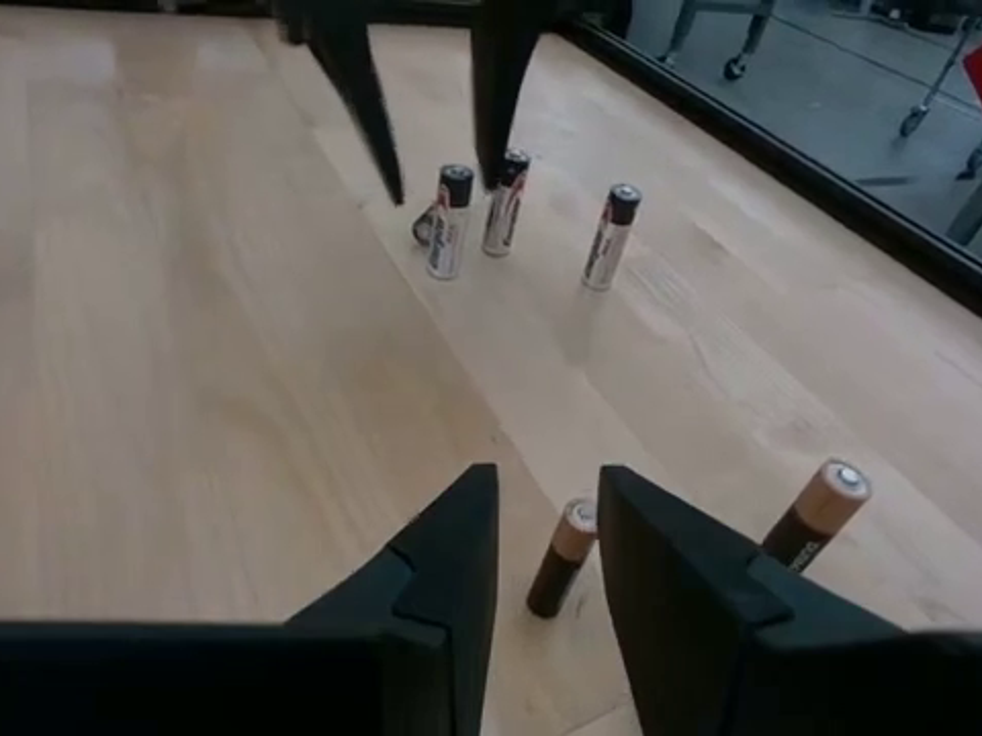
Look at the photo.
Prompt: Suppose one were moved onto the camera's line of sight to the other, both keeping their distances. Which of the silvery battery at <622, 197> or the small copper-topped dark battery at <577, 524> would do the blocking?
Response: the small copper-topped dark battery

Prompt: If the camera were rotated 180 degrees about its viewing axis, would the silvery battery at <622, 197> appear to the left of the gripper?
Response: yes

